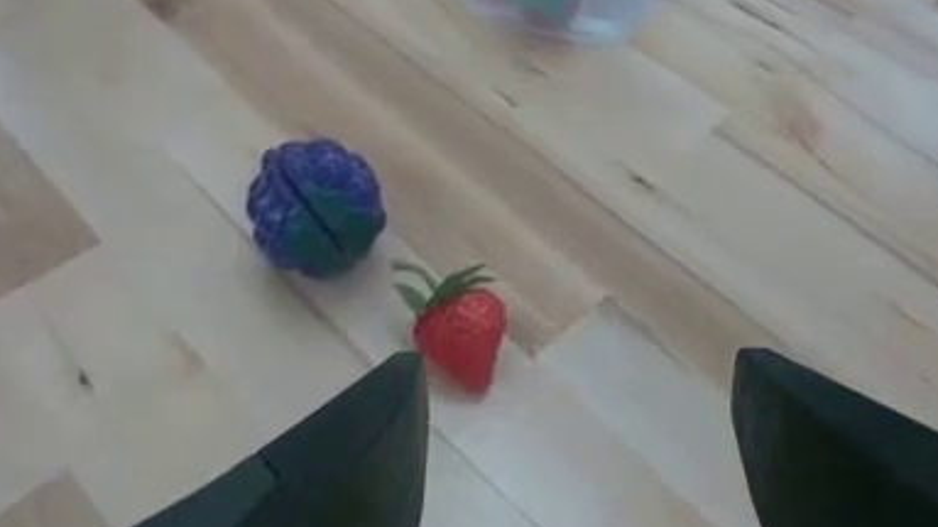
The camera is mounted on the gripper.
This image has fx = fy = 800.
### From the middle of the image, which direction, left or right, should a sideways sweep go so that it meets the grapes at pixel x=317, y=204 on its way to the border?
Left.

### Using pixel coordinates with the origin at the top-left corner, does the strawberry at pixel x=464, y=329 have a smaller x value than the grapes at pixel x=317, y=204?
No.

